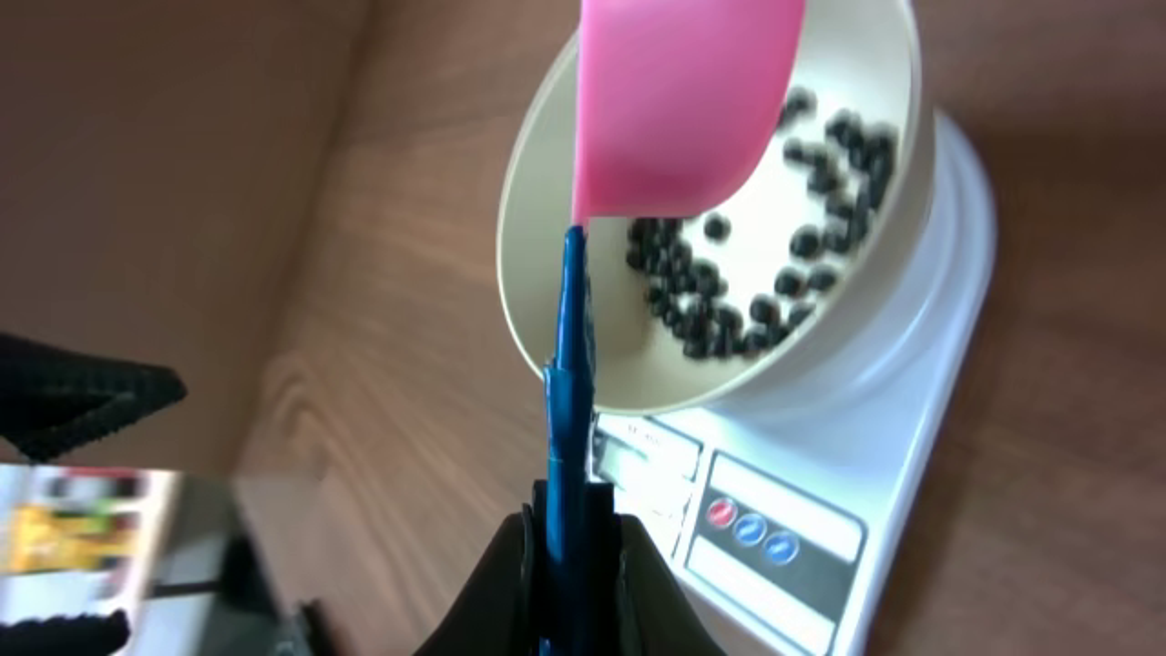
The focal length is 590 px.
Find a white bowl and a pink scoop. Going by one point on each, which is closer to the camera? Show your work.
White bowl: at (857, 66), depth ≈ 20.4 cm
Pink scoop: at (685, 61), depth ≈ 10.6 cm
Comparison: 10.6 < 20.4
Closer to the camera: pink scoop
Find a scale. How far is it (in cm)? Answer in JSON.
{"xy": [771, 498], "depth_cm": 22.8}
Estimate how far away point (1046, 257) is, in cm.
19.7
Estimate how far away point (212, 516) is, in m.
1.959
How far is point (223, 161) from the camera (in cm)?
78.3
